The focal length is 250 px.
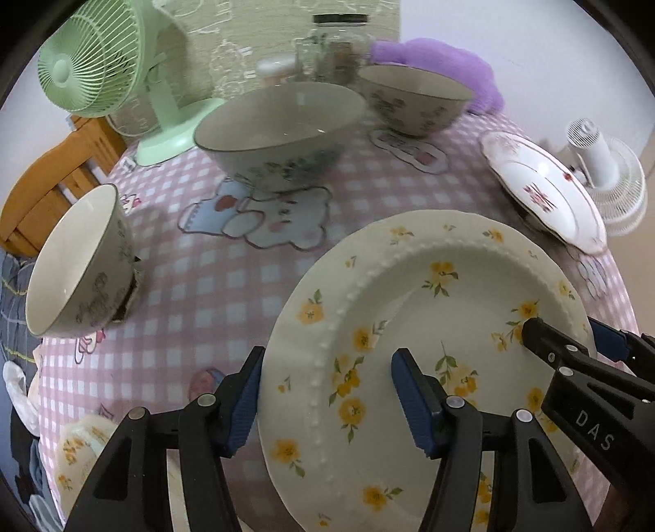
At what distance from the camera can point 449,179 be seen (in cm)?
20.1

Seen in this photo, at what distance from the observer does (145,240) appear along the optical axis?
186 mm

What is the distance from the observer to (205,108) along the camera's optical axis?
275 millimetres

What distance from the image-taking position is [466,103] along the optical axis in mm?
164

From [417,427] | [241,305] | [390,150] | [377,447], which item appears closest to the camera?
[417,427]

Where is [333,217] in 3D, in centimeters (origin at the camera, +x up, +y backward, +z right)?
(5.1, -18.2, 0.3)

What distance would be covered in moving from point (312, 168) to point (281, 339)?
0.350ft

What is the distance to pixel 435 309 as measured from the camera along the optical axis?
0.432 feet

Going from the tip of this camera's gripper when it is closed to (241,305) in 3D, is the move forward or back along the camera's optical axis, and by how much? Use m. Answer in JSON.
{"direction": "forward", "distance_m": 0.022}

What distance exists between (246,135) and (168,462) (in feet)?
0.823

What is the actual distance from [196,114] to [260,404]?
1.272 ft

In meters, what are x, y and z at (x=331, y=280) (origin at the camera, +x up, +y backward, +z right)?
(0.003, -0.116, 0.001)

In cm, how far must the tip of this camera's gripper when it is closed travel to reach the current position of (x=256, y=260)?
8.2

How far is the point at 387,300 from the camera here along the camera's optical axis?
12.6 cm

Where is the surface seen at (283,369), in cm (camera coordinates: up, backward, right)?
(-3.5, -9.9, -1.9)

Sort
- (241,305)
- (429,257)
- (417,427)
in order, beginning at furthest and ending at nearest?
(241,305), (429,257), (417,427)

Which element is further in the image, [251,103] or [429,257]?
[251,103]

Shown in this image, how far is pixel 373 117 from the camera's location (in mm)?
260

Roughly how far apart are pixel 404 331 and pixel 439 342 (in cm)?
2.2

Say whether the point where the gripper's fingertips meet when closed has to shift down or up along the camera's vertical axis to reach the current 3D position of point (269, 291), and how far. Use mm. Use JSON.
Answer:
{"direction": "up", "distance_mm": 31}

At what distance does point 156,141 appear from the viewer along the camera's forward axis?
24.8 cm

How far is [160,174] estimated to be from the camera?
23.5 cm

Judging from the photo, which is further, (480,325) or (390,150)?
(390,150)

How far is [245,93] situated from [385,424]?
0.267m

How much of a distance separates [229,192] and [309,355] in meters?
0.172

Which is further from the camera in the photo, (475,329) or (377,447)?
(475,329)

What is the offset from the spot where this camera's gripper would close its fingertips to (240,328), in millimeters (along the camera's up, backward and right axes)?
(9, -15, -54)
